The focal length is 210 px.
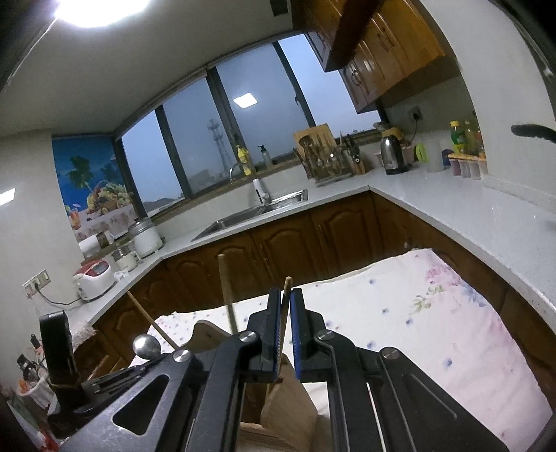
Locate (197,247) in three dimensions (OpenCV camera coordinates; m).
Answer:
(-0.528, 0.061, 1.285)

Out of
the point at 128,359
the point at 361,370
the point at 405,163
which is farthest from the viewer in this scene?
the point at 405,163

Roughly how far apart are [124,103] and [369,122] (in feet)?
7.60

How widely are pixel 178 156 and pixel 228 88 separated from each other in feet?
2.65

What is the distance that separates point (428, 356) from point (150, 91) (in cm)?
245.1

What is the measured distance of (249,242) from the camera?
4.095ft

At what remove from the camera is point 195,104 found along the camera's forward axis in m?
1.63

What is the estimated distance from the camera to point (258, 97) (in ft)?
5.29

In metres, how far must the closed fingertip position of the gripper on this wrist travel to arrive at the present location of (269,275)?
1.20

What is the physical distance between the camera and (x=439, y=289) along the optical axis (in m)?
0.30

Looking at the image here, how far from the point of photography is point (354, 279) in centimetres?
44.0

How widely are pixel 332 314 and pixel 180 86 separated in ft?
7.33

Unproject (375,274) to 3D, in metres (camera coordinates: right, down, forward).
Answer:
(0.202, 0.078, 0.421)

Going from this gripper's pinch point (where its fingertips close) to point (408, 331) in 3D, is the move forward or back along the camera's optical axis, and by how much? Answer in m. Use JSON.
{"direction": "forward", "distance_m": 0.136}

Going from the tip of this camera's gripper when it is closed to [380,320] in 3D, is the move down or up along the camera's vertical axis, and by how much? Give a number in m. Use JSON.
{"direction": "down", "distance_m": 0.102}

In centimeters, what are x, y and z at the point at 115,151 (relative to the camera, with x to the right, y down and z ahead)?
(-183.8, -95.2, 169.2)

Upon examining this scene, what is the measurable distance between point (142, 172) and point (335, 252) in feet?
6.76

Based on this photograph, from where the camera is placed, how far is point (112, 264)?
3.871 feet

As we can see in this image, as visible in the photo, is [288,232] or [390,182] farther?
[288,232]

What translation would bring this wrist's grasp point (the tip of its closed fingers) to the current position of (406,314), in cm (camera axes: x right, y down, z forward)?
(20.8, 9.1, 16.8)

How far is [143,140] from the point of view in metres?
1.75

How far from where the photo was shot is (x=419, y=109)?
1.02 metres

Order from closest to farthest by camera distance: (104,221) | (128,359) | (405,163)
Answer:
1. (128,359)
2. (405,163)
3. (104,221)

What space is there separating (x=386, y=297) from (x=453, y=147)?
3.097 feet

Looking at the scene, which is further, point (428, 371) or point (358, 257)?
point (358, 257)

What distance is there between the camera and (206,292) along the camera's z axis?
1.40 m

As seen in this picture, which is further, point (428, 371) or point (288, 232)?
point (288, 232)
